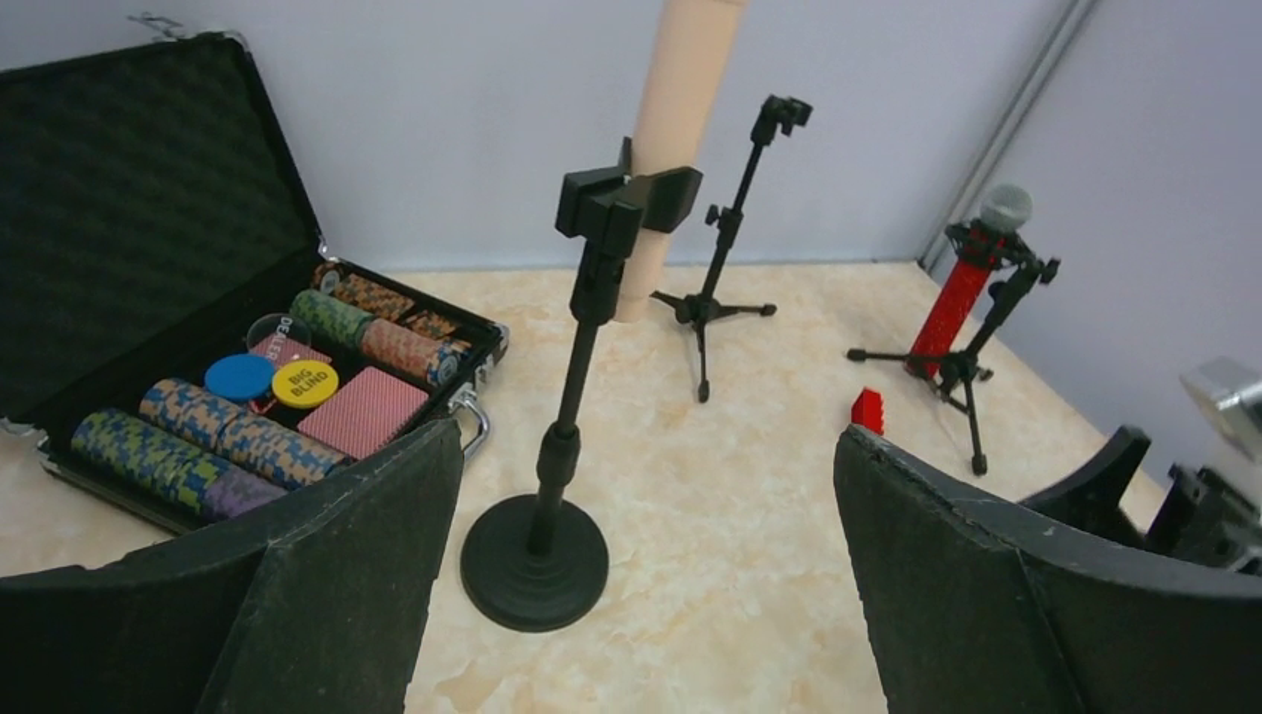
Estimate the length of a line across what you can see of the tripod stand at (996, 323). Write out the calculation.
Physical size ≈ 18.4 cm
Opposite edges: (936, 390), (1055, 259)
Apparent size = √((1055 − 936)² + (390 − 259)²) = 177 px
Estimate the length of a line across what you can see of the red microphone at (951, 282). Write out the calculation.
Physical size ≈ 21.6 cm
Opposite edges: (909, 353), (1010, 185)
Apparent size = √((1010 − 909)² + (353 − 185)²) = 196 px
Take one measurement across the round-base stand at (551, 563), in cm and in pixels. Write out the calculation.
Physical size ≈ 10.8 cm
Opposite edges: (460, 563), (607, 563)
Apparent size = 607 − 460 = 147 px
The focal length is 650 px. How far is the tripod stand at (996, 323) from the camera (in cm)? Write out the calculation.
Distance = focal length × physical size ÷ apparent size = 650 × 18.4 ÷ 177 = 67.6 cm
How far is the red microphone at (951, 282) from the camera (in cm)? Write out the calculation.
Distance = focal length × physical size ÷ apparent size = 650 × 21.6 ÷ 196 = 71.6 cm
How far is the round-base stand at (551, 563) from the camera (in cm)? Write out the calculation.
Distance = focal length × physical size ÷ apparent size = 650 × 10.8 ÷ 147 = 47.8 cm
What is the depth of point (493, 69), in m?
0.638
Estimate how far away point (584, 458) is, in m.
0.575
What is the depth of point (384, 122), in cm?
63.5
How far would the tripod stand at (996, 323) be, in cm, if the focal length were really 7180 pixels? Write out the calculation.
Distance = focal length × physical size ÷ apparent size = 7180 × 18.4 ÷ 177 = 746.4 cm
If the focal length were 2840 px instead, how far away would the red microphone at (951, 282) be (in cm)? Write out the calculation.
Distance = focal length × physical size ÷ apparent size = 2840 × 21.6 ÷ 196 = 313.0 cm
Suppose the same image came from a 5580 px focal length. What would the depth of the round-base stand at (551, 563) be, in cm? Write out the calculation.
Distance = focal length × physical size ÷ apparent size = 5580 × 10.8 ÷ 147 = 410.0 cm
